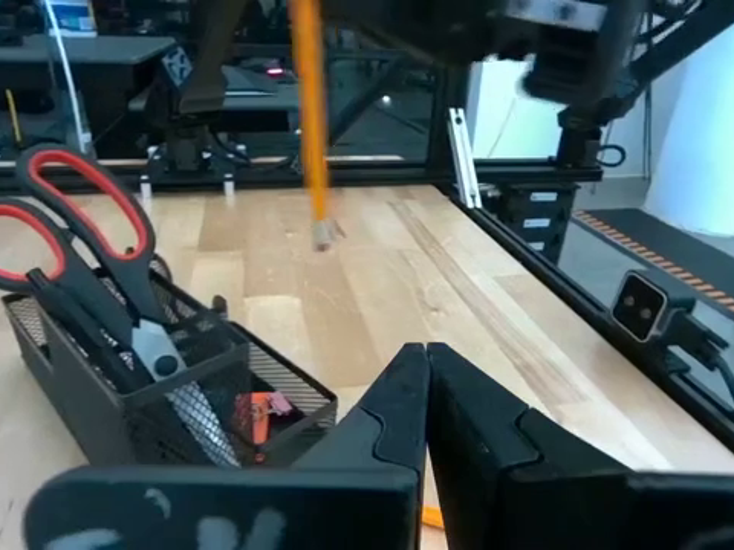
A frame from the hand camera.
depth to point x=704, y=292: 237.8 cm
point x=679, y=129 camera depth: 324.2 cm
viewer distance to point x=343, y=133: 70.5 cm
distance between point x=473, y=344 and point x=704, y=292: 252.3 cm
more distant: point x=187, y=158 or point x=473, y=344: point x=187, y=158
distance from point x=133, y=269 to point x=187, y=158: 47.4 cm
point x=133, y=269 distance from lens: 23.6 cm
